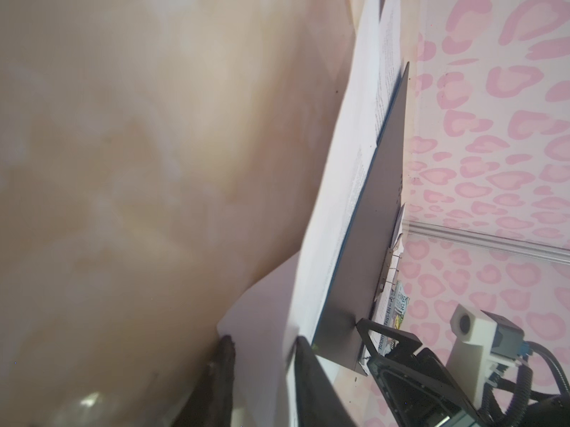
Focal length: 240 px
The estimated depth of the surface at 397,283 from the camera is 65.3 cm.
The camera sees the surface at 414,63 at a depth of 36.1 cm.
The surface at 541,248 lies at roughly 75.3 cm from the camera.
As for the surface at 498,15 and the surface at 224,237, the farther away is the surface at 498,15.
The picture puts the surface at 88,358 at a depth of 5.0 cm.
The surface at 301,412 has a depth from the camera of 7.3 cm.
The straight-line distance between the surface at 397,283 and the surface at 301,412 is 65.5 cm.
